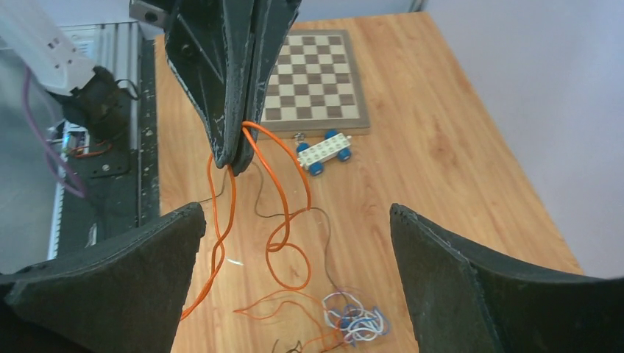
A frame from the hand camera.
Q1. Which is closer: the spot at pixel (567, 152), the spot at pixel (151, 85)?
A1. The spot at pixel (567, 152).

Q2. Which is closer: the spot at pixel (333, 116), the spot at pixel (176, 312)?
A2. The spot at pixel (176, 312).

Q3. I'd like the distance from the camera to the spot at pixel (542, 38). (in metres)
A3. 0.553m.

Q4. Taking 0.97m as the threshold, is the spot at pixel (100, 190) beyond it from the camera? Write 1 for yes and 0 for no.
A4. 0

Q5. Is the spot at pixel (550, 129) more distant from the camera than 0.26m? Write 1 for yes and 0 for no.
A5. 1

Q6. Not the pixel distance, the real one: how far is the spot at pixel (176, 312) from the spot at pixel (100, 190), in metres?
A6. 0.530m.

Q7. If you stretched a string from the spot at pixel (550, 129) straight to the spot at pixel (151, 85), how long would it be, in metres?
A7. 0.785m.

